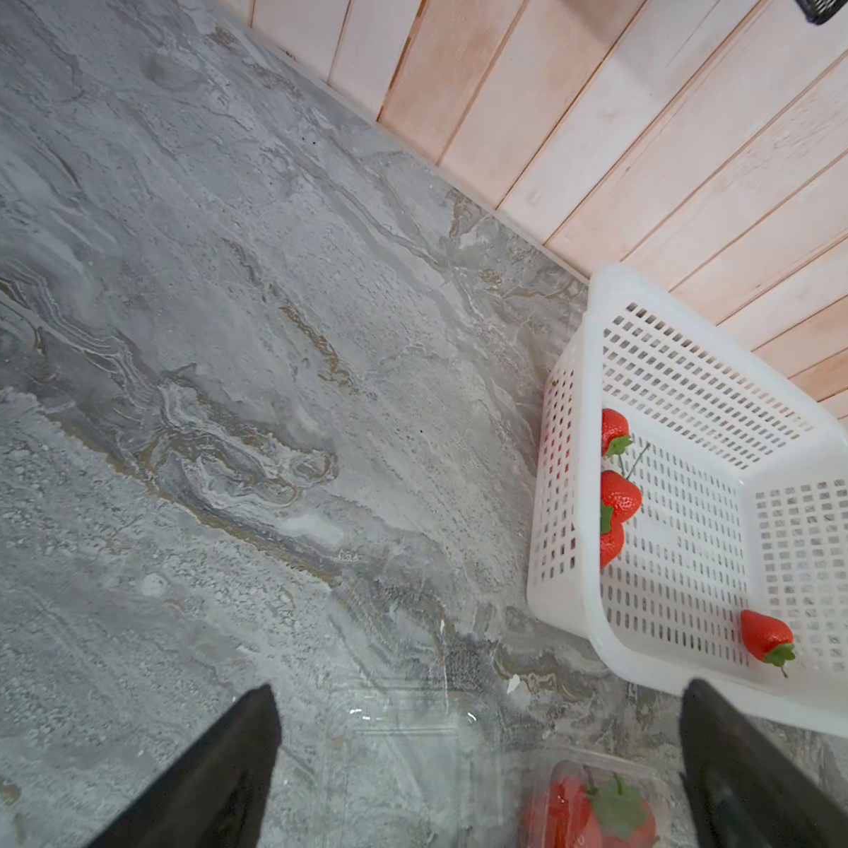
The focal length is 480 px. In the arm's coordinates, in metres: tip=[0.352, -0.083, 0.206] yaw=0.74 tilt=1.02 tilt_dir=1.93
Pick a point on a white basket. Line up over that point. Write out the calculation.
White basket: at (608, 283)
Going straight down, the gripper lands at: (285, 688)
Gap right in the image: about 0.152 m
Gap up in the image: about 0.230 m
Image right, in the arm's axes = (cos(yaw), sin(yaw)) = (cos(0.74), sin(0.74)) = (0.738, 0.674)
Image up, in the arm's axes = (-sin(yaw), cos(yaw)) = (-0.674, 0.738)
Move = gap right * image right + gap up * image up = 0.152 * (0.738, 0.674) + 0.230 * (-0.674, 0.738) = (-0.043, 0.272) m
New position = tip + move = (0.352, -0.083) + (-0.043, 0.272) = (0.309, 0.189) m
Length of the move = sqrt((-0.043)^2 + 0.272^2) = 0.275 m
Lined up already (within 0.02 m)? 0.275 >= 0.02, so no
